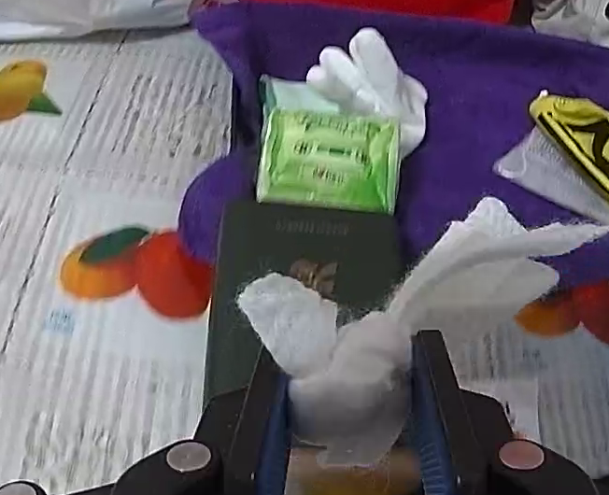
Which lies at the greater depth: the green tissue pack at pixel (329,165) or the purple towel at pixel (483,86)?
[a] the green tissue pack
[b] the purple towel
[b]
Which lies at the greater depth: the white glove at pixel (371,81) or the point at (529,285)?
[a] the white glove at pixel (371,81)
[b] the point at (529,285)
[a]
Which lies at the greater depth: the point at (357,346) or the point at (135,119)?
[a] the point at (135,119)
[b] the point at (357,346)
[a]
Which lies at the greater depth: the crumpled white tissue at pixel (417,291) or the point at (248,398)?
[a] the point at (248,398)
[b] the crumpled white tissue at pixel (417,291)
[b]
Which lies at the greater depth: the point at (504,74) or the point at (372,35)?
[a] the point at (372,35)
[b] the point at (504,74)
[b]
Find the depth of the point at (556,26).
[a] 200 millimetres
[b] 688 millimetres
[c] 302 millimetres
[d] 456 millimetres
[d]
The green tissue pack at pixel (329,165) is how far from the white glove at pixel (371,81)?
[a] 135 millimetres
[b] 75 millimetres
[c] 241 millimetres
[b]
